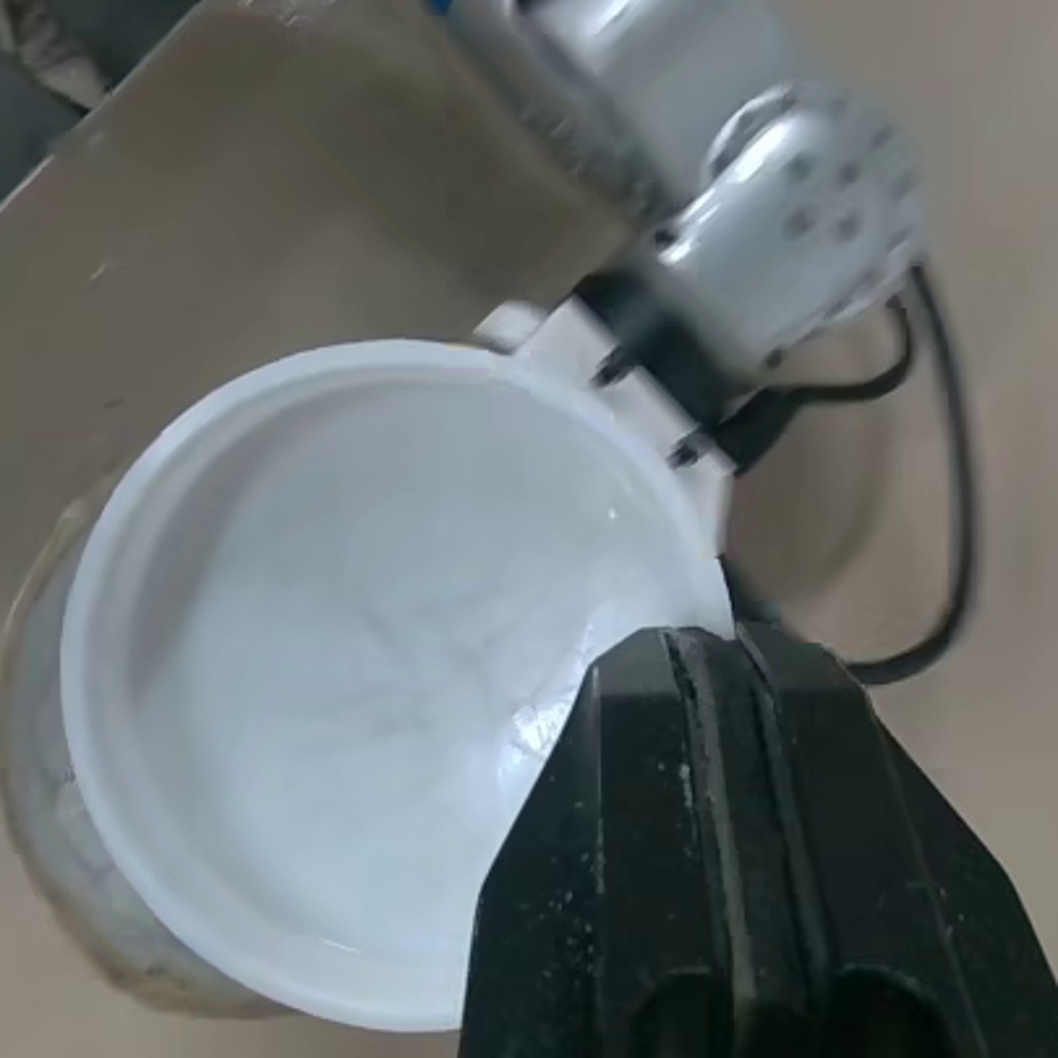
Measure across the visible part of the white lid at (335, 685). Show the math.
Actual size ≈ 6.4 cm
Endpoints: (169, 927), (547, 378)
Size in the image = √((547 - 169)² + (927 - 378)²) = 667 px
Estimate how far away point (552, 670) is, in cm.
11.5
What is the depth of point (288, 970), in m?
0.10
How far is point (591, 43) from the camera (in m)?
0.20
